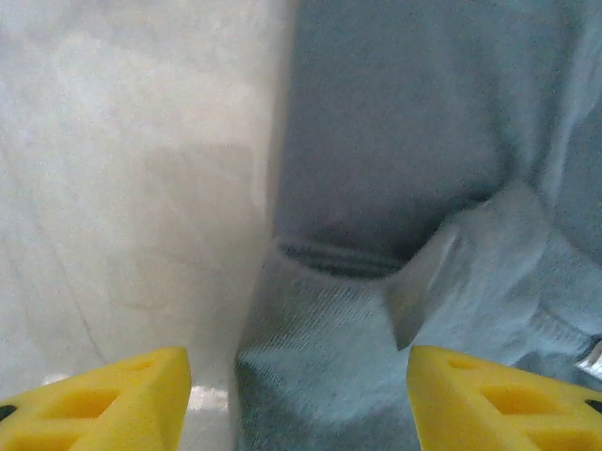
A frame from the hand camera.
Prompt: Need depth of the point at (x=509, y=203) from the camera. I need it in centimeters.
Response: The point at (x=509, y=203) sits about 11.9 cm away.

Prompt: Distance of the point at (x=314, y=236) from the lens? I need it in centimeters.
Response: I'd estimate 11.4 cm.

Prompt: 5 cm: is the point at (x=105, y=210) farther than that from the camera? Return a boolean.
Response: true

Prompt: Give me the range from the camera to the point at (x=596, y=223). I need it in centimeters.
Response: Maybe 13.9 cm.

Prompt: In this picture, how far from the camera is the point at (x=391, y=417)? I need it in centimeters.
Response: 12.3 cm from the camera.

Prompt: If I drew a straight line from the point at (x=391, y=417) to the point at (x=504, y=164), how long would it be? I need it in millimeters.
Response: About 96 mm.

